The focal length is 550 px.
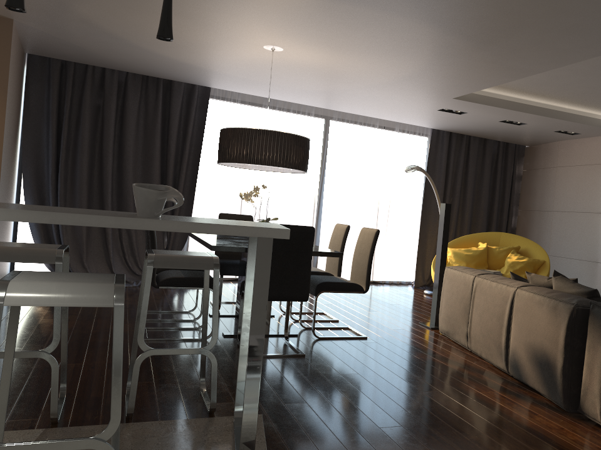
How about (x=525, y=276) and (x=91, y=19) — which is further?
(x=525, y=276)

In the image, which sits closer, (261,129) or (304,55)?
(261,129)

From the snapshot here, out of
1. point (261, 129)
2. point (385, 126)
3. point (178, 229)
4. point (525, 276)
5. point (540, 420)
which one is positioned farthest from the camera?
point (385, 126)

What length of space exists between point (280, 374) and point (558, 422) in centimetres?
172

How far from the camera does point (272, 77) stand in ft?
20.2

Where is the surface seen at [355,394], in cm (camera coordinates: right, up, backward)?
(33, -102, -331)

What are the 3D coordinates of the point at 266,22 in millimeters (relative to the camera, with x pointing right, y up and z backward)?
(-261, 1570, -4321)

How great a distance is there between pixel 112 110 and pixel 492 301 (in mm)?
4969

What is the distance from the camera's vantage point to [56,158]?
6725 mm

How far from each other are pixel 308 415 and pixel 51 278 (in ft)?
5.27

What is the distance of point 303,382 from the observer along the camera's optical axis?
349 cm

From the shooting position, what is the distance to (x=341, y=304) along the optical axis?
6512 mm

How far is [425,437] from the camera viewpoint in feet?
8.92

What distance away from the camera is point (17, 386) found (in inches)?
125

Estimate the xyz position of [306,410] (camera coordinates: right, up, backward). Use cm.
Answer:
(4, -100, -302)

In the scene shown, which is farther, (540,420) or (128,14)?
(128,14)

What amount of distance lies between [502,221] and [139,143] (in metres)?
5.88

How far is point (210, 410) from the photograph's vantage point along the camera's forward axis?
2876 mm

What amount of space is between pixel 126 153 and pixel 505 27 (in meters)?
4.80

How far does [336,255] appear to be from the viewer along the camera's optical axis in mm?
4437

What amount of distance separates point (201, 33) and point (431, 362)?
10.9 feet

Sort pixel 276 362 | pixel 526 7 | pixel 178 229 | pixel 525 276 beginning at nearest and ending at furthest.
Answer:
pixel 178 229
pixel 526 7
pixel 276 362
pixel 525 276

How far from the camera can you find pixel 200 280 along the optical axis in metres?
4.37
